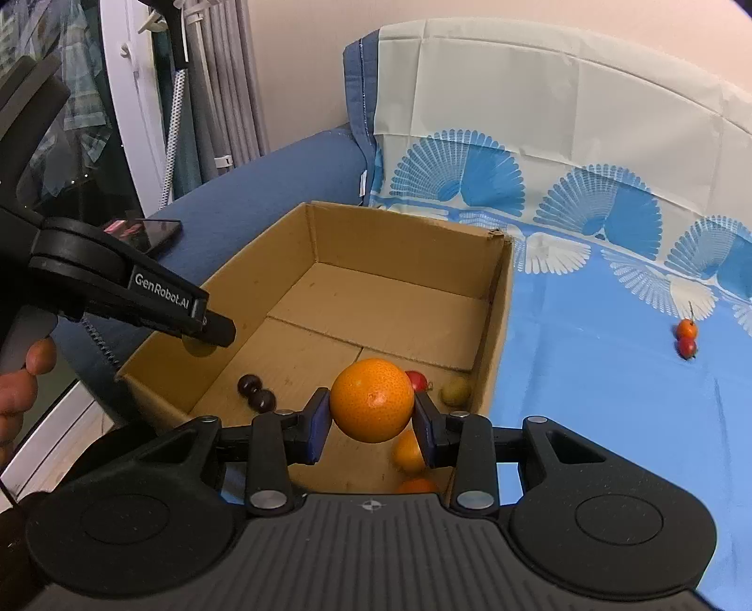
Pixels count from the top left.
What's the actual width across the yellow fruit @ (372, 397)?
1.2 inches
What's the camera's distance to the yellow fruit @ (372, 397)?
4.9 inches
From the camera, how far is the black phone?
13.2 inches
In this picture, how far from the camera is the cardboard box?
18.8 inches
